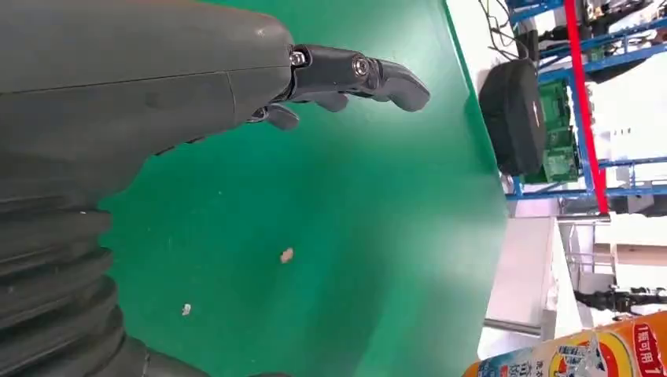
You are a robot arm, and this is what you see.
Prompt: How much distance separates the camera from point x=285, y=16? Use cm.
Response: around 35.9 centimetres

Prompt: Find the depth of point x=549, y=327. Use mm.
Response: around 1204 millimetres

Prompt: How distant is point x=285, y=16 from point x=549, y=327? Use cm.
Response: around 136.0 centimetres

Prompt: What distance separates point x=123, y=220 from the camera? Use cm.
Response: around 22.3 centimetres

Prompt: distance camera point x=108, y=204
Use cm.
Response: around 21.8 centimetres

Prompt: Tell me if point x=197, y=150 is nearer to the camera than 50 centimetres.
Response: yes

